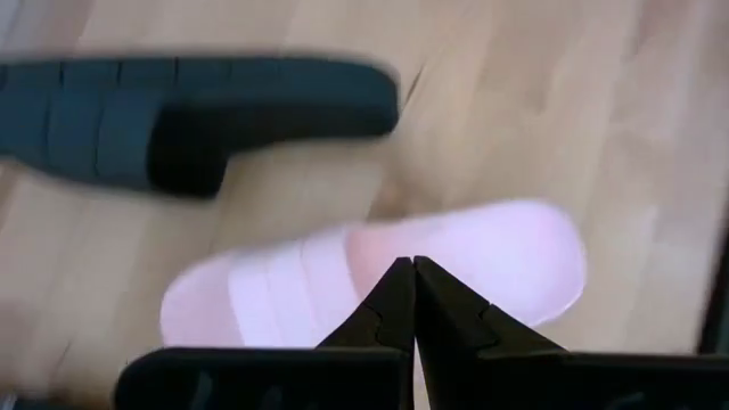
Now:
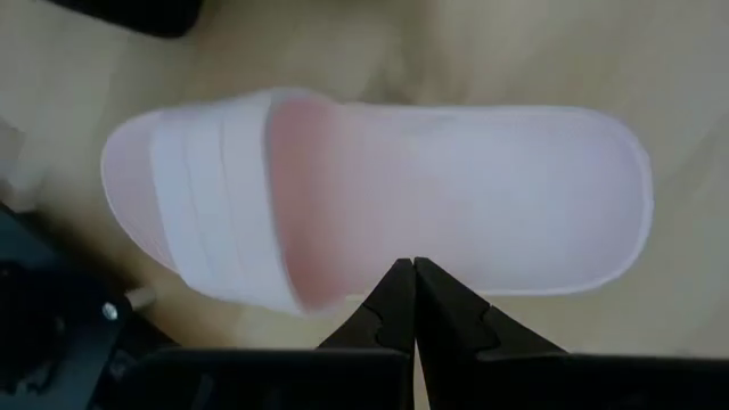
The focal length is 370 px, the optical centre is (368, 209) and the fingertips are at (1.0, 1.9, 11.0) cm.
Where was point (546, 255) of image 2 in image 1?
[525, 297]
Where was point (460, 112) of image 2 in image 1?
[451, 217]
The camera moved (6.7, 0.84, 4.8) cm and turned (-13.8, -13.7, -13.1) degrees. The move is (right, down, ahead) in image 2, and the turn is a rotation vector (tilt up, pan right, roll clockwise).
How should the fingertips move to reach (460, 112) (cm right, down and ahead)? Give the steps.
In image 1: (451, 217)
Lens distortion: small
Corrected for the turn = (451, 217) rotated by (13.8, 13.7, 13.1) degrees = (560, 155)
Shift in x = 560 - 460 = 100 px
Pixels from centre = 560 - 368 = 192 px
Depth = (focal length * move right - pixels from centre * move ahead) / shift = (370 * 6.7 - 192 * 4.8) / 100 = (2479 - 921.6) / 100 = 1557.4 / 100 = 15.6 cm
Right of the camera = (x - centre x) * depth / focal length = (460 - 368) * 15.6 / 370 = 3.9 cm
Down from the camera = (y - centre y) * depth / focal length = (112 - 209) * 15.6 / 370 = -4.1 cm
From the fingertips = (right, down, depth) - fingertips = (3.9, -4.1, 15.6) - (1.0, 1.9, 11.0) = (2.9, -6.0, 4.6) cm
If I closed now, would that point be between the fingertips? no
